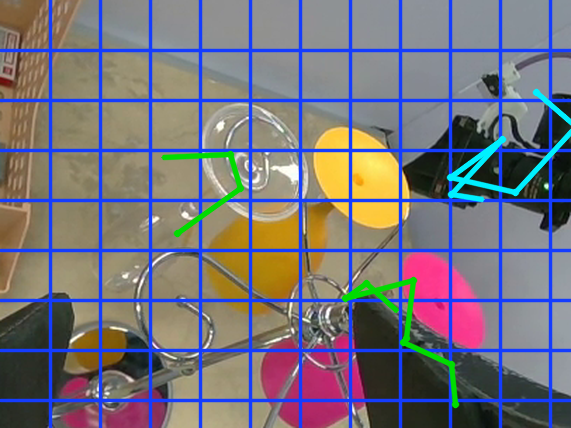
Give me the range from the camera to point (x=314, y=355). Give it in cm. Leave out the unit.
32

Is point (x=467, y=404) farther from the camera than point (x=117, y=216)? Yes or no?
No

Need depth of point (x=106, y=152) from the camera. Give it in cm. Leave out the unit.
65

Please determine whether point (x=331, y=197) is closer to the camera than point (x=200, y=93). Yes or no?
Yes

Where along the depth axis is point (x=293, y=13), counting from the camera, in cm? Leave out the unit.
77

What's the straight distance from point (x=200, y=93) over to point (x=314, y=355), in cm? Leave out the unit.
56

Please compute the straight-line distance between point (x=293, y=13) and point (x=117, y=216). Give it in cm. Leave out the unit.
38

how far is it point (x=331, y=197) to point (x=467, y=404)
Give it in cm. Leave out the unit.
26

